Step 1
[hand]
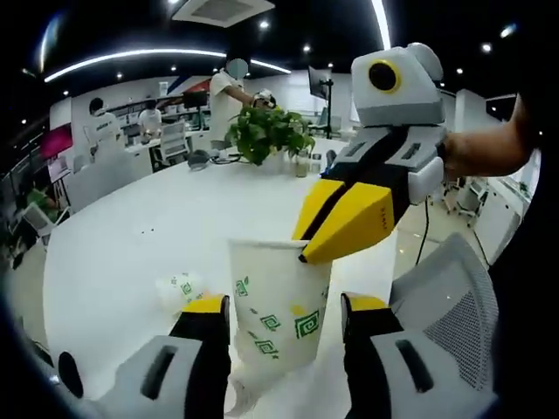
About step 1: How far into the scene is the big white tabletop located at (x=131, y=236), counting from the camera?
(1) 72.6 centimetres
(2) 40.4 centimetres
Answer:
(2)
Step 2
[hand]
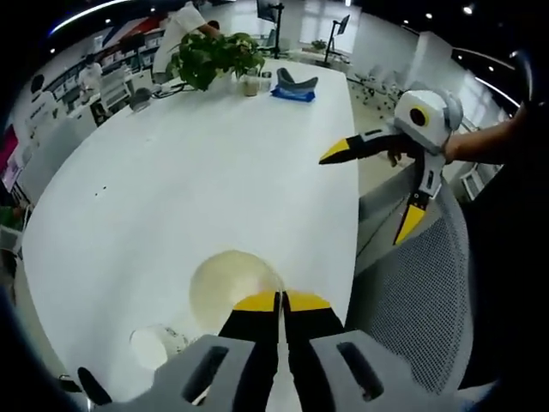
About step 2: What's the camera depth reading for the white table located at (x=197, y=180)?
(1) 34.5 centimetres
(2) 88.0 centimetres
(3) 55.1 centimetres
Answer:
(1)
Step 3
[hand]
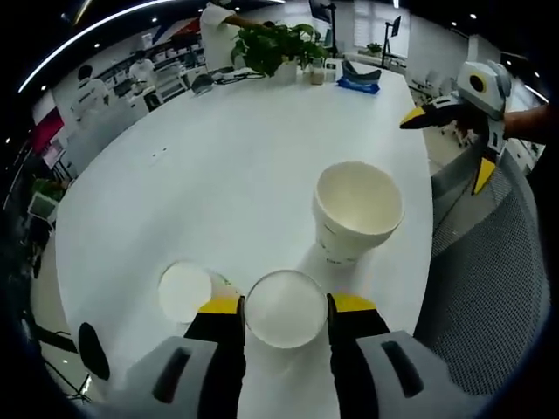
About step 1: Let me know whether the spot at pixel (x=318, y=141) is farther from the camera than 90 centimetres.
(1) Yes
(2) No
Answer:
(1)
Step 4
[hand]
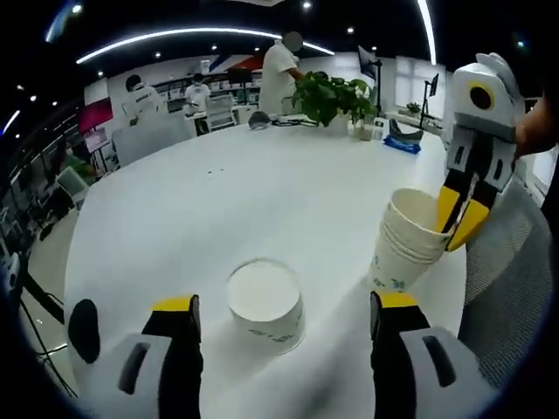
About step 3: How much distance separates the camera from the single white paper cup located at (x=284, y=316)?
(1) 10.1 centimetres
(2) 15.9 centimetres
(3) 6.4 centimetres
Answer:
(1)
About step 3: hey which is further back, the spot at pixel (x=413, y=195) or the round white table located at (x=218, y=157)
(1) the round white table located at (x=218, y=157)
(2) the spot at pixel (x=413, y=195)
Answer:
(1)
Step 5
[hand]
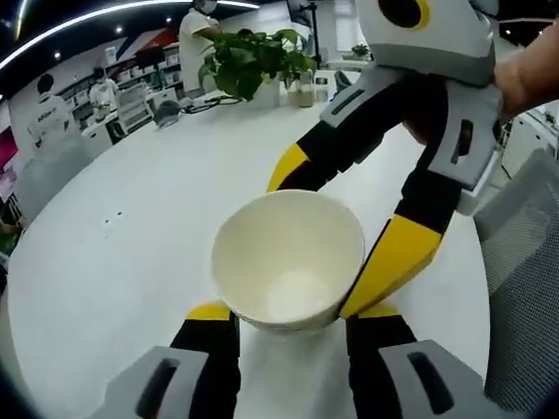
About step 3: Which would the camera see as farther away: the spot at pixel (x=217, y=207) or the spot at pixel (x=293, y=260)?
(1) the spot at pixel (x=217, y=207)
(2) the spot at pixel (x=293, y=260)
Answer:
(1)
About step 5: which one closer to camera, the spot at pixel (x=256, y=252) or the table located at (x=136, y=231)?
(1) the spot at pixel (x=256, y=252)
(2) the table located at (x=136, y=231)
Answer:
(1)
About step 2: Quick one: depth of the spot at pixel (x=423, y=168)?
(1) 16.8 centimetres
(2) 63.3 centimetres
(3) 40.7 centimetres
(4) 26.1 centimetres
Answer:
(1)
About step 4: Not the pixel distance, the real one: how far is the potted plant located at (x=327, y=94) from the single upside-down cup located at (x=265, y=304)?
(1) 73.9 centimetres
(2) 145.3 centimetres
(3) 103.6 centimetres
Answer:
(1)
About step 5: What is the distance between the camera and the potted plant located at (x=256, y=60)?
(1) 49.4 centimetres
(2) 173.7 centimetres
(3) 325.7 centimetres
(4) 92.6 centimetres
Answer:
(1)
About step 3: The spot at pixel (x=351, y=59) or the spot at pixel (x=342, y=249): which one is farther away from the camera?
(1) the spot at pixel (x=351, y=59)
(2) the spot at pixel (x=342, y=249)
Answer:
(1)
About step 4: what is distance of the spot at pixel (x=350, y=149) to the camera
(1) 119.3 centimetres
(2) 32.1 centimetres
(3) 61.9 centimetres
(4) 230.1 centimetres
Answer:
(3)
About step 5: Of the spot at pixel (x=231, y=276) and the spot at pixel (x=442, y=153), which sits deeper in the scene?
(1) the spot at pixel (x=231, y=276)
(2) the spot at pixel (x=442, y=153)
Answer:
(1)
